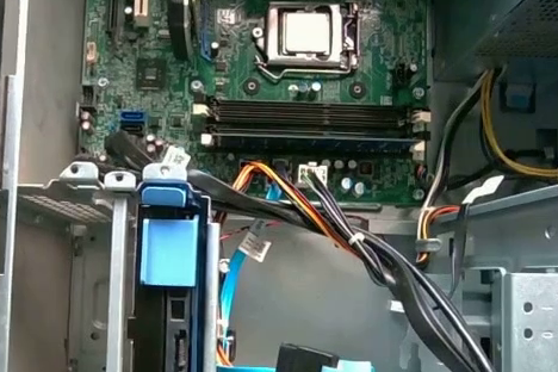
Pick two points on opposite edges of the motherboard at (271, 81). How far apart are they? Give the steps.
Real span ≈ 24.4 cm
Edges: (82, 81), (426, 81)
Span in pixels = 426 - 82 = 344 px
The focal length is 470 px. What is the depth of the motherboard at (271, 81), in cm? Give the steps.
Depth = focal length · real span / span in pixels = 470 · 24.4 / 344 = 33.3 cm
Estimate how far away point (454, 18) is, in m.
0.315
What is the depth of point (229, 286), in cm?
27.9
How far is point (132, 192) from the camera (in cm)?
19.0
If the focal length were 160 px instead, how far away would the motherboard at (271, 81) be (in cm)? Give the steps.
Depth = focal length · real span / span in pixels = 160 · 24.4 / 344 = 11.3 cm
